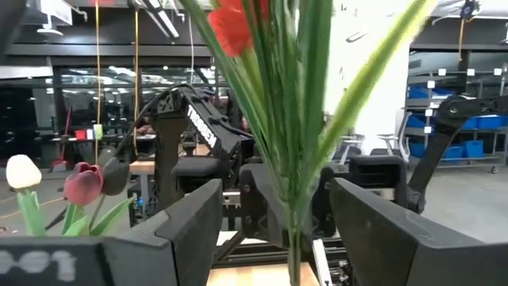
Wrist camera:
Q1. how far away is the maroon tulip at pixel <85, 179> from the camera in this shot
In meters, please. A rough figure will do.
A1. 0.28 m

Q2. Must the jaws be moved left so they line up with the cream tulip at pixel <24, 174>? Return a boolean.
A2. true

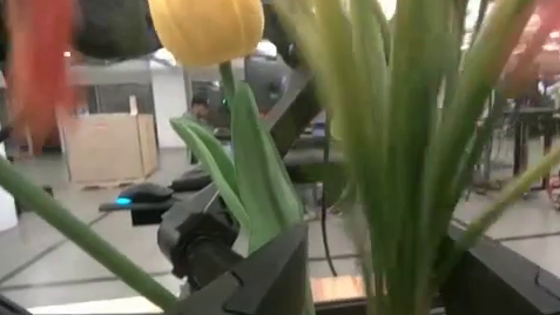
Q3. how far away is the yellow tulip from the camera in this shot
In meters, please. A rough figure will do.
A3. 0.11 m

Q4. Must the jaws be moved left so they line up with the yellow tulip? Return a boolean.
A4. true

